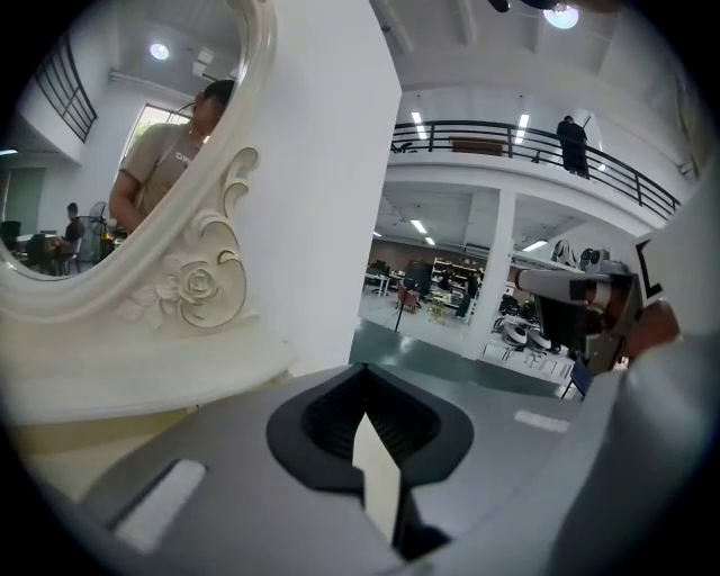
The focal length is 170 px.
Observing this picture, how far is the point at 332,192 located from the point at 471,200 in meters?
2.962

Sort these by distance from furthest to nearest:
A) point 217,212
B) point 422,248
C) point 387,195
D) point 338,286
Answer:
point 422,248, point 387,195, point 338,286, point 217,212

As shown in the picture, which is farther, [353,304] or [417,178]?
[417,178]

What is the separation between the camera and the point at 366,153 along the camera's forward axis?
0.536m

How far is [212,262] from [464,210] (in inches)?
152.60

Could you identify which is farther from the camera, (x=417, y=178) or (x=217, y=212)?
(x=417, y=178)

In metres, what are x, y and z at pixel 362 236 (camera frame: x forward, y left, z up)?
(0.675, -0.003, 0.194)

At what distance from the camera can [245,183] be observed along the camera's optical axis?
0.217 m

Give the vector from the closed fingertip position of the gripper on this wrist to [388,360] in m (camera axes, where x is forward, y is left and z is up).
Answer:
(1.701, -0.293, -0.810)

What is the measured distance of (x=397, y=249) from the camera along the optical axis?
5.019 m

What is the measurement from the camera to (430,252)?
14.989 ft

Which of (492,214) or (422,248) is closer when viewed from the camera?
(492,214)

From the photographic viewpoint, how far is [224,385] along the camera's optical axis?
0.152m

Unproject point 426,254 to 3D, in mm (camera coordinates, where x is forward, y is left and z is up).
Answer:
(4635, -1852, 845)

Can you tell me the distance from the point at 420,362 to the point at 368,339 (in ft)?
2.480

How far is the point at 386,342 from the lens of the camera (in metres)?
2.289

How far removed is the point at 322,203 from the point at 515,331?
2.783 metres

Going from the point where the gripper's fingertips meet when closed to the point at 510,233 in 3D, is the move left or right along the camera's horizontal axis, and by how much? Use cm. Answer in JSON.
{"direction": "right", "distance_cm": 180.7}

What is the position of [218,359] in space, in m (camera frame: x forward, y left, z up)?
(0.187, 0.203, -0.107)

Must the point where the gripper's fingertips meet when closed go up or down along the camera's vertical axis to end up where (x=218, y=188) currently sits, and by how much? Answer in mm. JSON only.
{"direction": "up", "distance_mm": 195}

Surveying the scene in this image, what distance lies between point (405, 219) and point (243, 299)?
14.237 feet

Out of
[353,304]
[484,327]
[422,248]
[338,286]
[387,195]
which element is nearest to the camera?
[338,286]

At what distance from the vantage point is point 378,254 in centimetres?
509.9

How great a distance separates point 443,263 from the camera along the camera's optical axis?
4.392 meters

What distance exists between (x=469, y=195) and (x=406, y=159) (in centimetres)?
112.5

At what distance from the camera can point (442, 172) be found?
2.006 metres

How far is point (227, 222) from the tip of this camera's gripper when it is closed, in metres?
0.278
